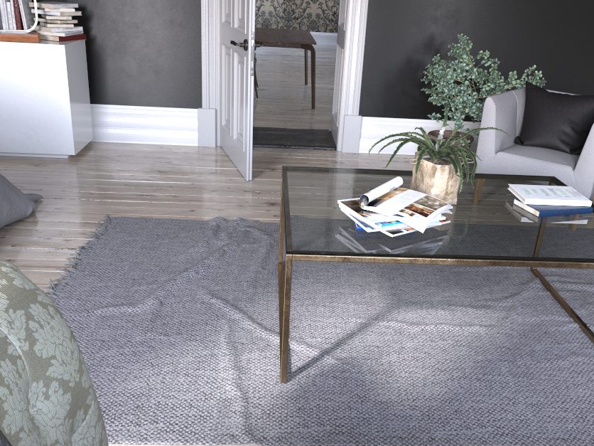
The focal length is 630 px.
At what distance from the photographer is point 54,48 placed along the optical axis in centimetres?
479

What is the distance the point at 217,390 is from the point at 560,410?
1307mm

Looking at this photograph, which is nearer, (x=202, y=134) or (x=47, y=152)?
(x=47, y=152)

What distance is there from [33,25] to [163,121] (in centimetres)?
126

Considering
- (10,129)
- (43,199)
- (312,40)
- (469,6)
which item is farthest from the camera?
(312,40)

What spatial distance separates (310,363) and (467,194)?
110cm

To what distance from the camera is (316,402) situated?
2.33m

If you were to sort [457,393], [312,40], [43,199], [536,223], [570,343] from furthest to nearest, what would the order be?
[312,40] → [43,199] → [570,343] → [536,223] → [457,393]

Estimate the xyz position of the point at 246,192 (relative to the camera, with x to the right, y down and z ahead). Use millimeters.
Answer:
(-361, -220, 4583)

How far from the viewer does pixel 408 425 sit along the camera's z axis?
222 centimetres

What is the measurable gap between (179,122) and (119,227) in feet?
6.69

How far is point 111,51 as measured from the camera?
545 centimetres

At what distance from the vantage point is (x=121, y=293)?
10.0ft

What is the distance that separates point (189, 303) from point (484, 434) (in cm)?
147

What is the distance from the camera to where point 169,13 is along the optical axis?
5.35m

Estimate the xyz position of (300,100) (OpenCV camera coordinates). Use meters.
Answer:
(0.04, -1.55, 8.07)

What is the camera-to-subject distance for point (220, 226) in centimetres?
391

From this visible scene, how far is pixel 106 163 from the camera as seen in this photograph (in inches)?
200

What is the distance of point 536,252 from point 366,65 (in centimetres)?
357

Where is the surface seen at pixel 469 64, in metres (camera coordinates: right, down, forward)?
(1.38, -1.27, 5.06)

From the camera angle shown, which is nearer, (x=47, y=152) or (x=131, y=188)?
(x=131, y=188)

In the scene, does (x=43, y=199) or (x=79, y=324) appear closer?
(x=79, y=324)

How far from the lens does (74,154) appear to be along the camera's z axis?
5.08 meters
